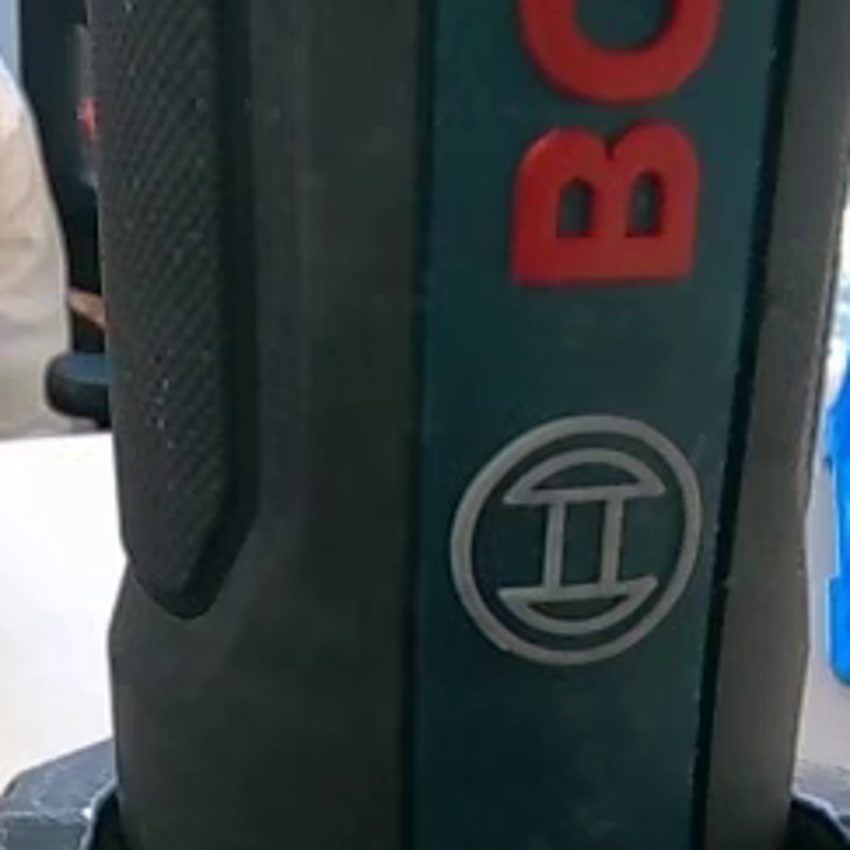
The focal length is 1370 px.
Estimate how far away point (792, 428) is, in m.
0.063
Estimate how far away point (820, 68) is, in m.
0.058
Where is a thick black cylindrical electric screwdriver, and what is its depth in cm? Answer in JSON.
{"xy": [480, 89], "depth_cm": 5.5}
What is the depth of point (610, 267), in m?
0.057
